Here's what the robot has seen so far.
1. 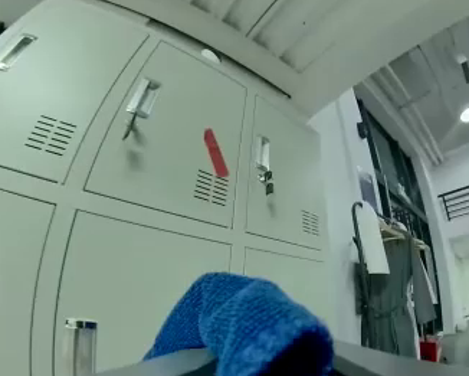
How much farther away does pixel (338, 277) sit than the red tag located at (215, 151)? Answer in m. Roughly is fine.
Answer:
~0.73 m
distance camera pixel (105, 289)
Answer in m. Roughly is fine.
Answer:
~0.27 m
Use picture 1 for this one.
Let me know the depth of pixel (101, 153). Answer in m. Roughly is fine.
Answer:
~0.34 m
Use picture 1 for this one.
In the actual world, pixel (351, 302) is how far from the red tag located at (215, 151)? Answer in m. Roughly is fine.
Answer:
~1.35 m
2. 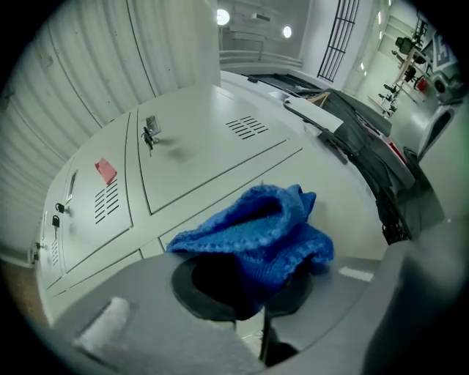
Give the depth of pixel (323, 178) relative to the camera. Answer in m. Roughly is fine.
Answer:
~0.15 m
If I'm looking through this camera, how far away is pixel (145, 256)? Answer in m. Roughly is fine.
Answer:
~0.09 m
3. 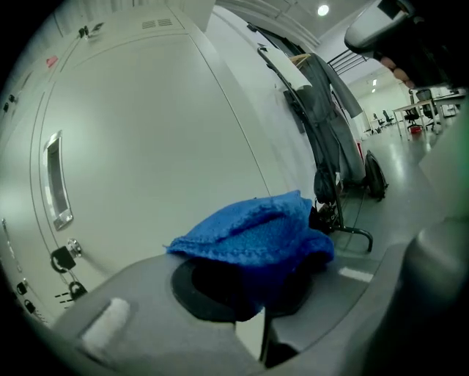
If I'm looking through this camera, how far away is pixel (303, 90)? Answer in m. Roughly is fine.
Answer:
~0.58 m
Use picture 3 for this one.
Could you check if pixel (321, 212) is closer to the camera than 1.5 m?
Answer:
Yes
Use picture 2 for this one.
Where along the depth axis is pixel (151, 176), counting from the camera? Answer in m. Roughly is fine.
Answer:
~0.14 m
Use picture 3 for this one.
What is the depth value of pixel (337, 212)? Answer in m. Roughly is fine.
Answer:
~0.70 m
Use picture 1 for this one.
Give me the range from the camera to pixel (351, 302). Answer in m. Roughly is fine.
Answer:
~1.16 m
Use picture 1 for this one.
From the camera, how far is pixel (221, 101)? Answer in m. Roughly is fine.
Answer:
~0.53 m
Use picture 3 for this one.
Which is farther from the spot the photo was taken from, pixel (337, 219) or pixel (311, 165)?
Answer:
Pixel (311, 165)
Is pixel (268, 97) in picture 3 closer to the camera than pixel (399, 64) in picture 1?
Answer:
Yes
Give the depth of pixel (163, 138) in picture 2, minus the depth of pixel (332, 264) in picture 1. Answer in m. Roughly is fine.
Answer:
-1.03 m
